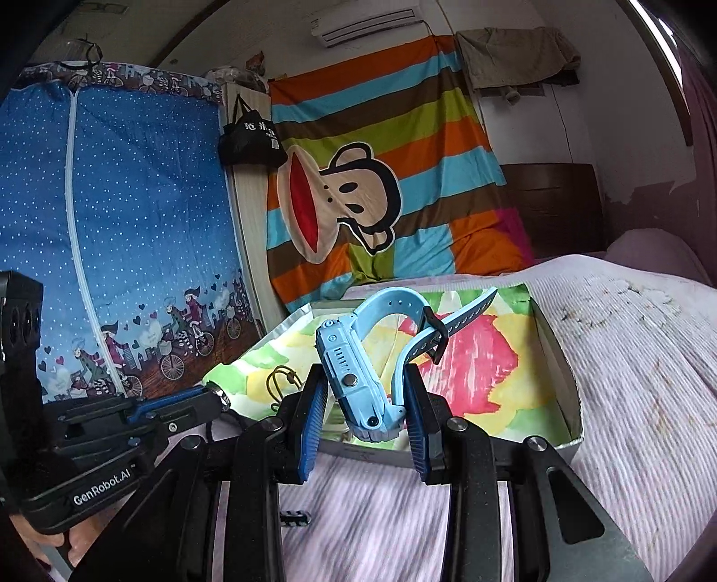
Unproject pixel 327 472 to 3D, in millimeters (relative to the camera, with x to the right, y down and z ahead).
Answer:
(-26, 133, 185)

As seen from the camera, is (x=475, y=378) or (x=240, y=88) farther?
(x=240, y=88)

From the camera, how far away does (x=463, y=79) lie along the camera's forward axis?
1.19 meters

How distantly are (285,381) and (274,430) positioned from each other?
0.832 feet

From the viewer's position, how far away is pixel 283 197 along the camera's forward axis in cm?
139.1

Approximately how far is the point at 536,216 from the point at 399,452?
1559mm

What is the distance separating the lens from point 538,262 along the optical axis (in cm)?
107.8

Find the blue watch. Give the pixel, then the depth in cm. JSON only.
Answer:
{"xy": [353, 376], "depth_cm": 9.5}

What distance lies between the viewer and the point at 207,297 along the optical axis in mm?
959

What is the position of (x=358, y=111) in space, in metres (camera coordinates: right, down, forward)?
(-0.011, -1.144, 1.367)

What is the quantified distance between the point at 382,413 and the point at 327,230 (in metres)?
1.31

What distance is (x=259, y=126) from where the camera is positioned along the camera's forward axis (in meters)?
1.08

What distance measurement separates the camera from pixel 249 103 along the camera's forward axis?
119.2cm

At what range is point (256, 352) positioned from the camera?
0.34 metres

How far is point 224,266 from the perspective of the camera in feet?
3.52

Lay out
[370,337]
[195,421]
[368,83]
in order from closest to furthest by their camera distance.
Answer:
[195,421] < [370,337] < [368,83]

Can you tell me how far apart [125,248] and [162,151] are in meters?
0.41

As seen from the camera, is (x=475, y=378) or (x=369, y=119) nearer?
(x=475, y=378)
